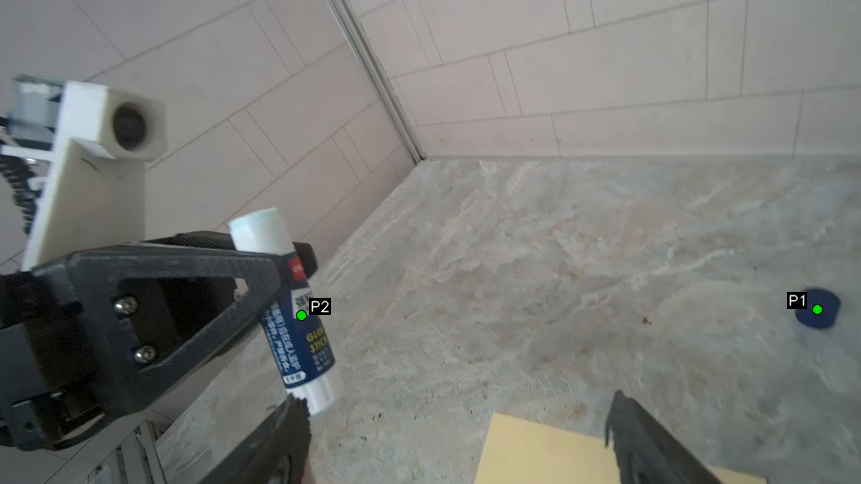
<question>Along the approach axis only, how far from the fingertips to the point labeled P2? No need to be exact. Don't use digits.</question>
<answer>seven centimetres</answer>
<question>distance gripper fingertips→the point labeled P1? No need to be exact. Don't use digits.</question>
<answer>thirty-seven centimetres</answer>
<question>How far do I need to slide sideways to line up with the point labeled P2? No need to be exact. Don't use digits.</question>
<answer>left by seven centimetres</answer>
